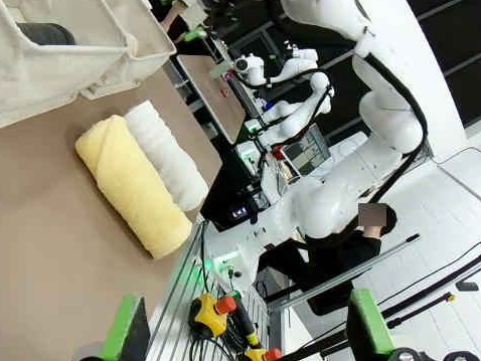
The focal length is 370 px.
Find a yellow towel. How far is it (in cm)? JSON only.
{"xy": [130, 183], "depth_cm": 48.8}
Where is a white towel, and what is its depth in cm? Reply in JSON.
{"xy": [177, 169], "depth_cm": 63.2}
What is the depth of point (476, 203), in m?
3.309
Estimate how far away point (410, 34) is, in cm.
400.0
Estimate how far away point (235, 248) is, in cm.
104.0
